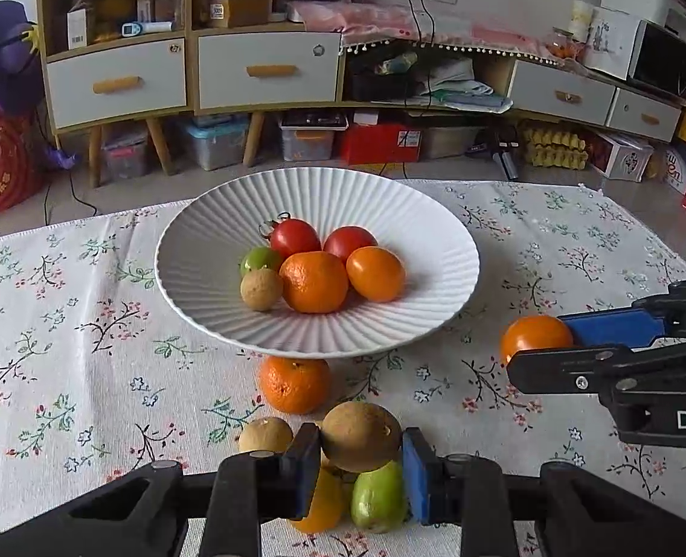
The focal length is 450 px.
Seen from the camera, which is farther off, the brown longan at (x=362, y=438) or the surface at (x=560, y=447)?
Answer:
The surface at (x=560, y=447)
Need the camera-distance difference: the floral tablecloth at (x=40, y=343) minus the green fruit at (x=378, y=495). Use m. A rough figure will do.
Answer:
Roughly 0.08 m
Distance of the surface at (x=478, y=129) from the lens? Use m. A rough figure will do.
Answer:
Roughly 1.35 m
Quick check: how far is the brown longan at (x=362, y=438) from the floral tablecloth at (x=40, y=343)? Use m. A rough figure will do.
Answer:
Roughly 0.24 m
What's the spatial distance between the green fruit at (x=378, y=495) and the surface at (x=560, y=447)? Use m. A rough figure will do.
Answer:
Roughly 0.12 m
